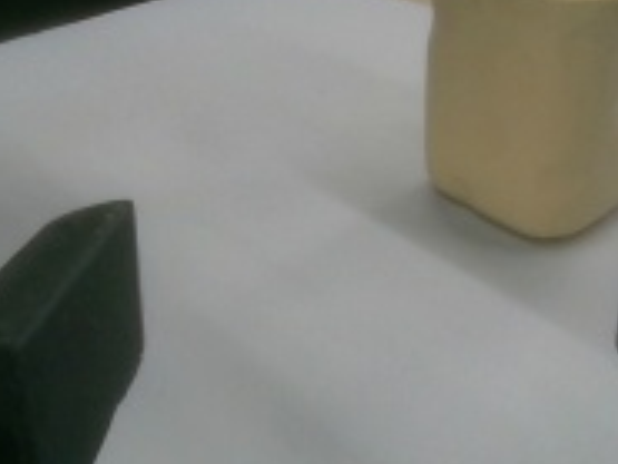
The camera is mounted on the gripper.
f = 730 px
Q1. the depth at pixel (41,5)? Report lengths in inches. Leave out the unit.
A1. 32.5

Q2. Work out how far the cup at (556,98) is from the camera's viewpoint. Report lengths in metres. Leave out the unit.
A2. 0.269

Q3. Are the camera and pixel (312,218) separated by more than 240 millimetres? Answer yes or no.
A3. yes

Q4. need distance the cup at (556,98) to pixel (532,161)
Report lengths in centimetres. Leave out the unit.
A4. 3.0

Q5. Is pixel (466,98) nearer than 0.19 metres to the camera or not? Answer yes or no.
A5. no

